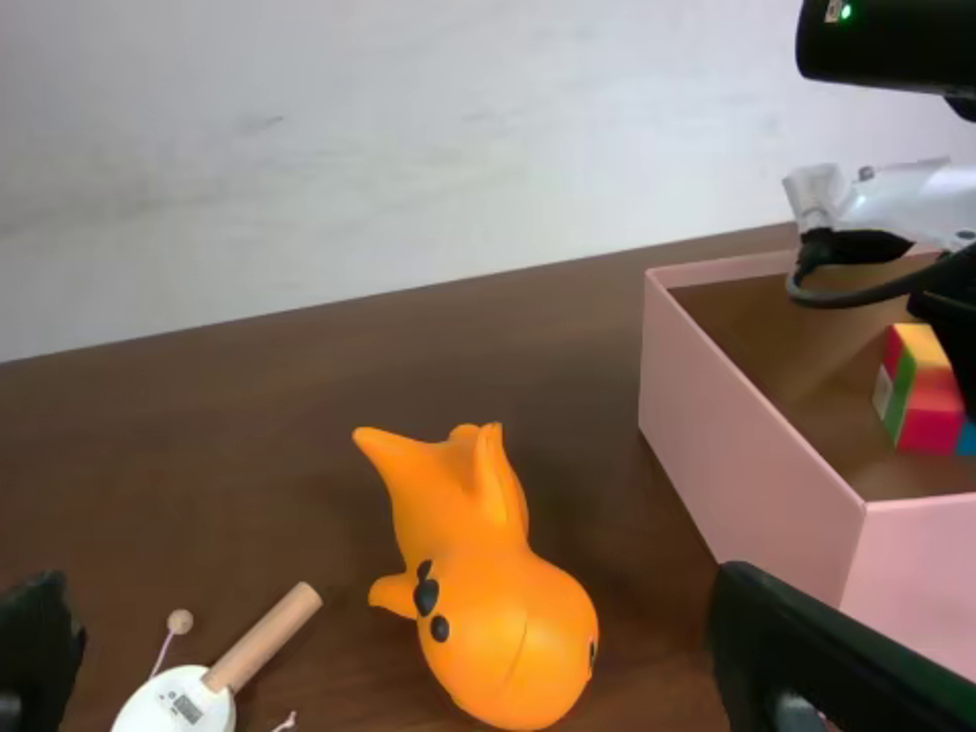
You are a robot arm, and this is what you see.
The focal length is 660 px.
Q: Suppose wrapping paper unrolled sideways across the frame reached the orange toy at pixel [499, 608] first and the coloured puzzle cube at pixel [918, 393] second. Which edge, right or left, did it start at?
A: left
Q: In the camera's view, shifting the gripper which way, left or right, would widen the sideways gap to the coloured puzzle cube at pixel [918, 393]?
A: left
